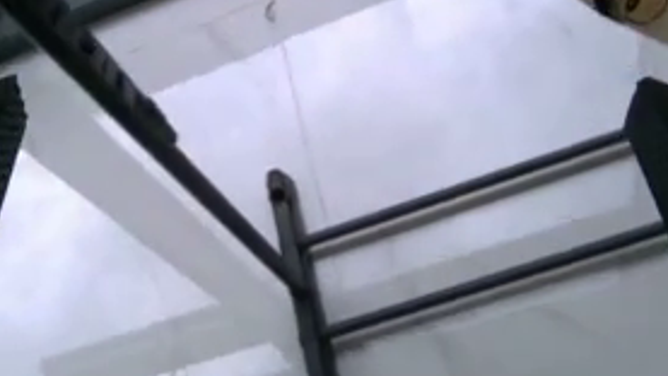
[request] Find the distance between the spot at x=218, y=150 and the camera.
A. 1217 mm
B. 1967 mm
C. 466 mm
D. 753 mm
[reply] A
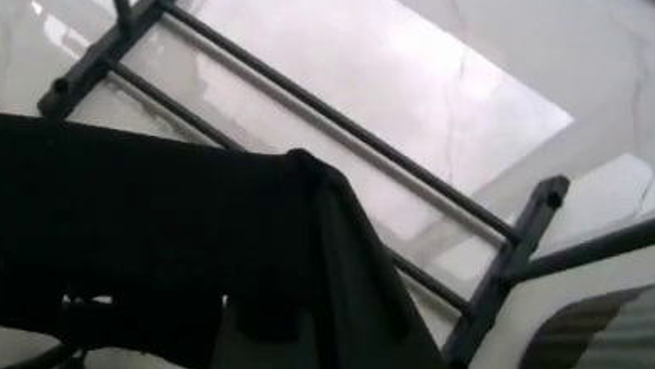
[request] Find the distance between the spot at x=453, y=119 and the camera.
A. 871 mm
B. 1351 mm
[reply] A
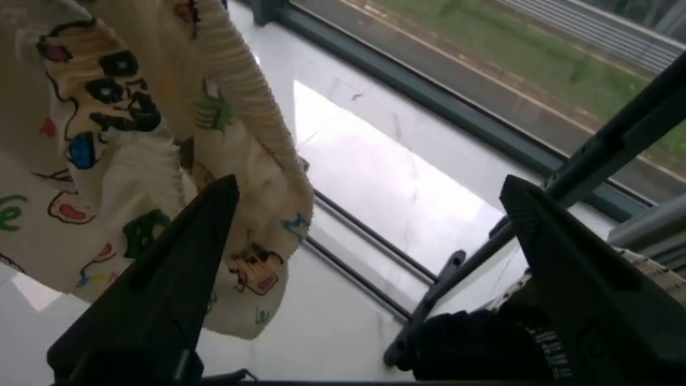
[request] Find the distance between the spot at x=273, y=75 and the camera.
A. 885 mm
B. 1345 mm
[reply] B
